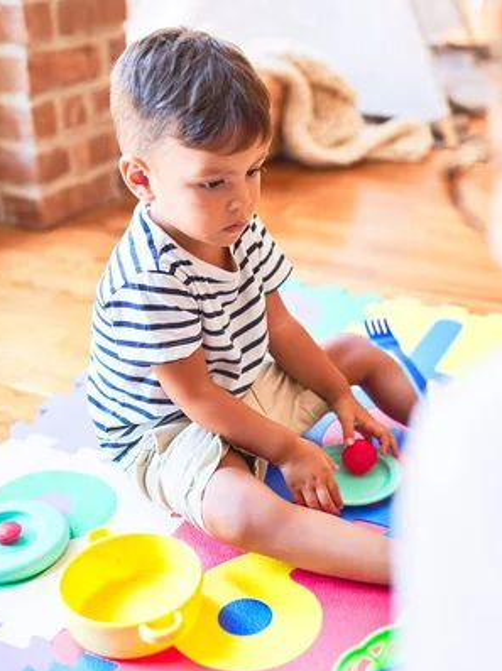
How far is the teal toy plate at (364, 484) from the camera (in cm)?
114.6
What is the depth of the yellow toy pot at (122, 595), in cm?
97.4
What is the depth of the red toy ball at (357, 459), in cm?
115.6
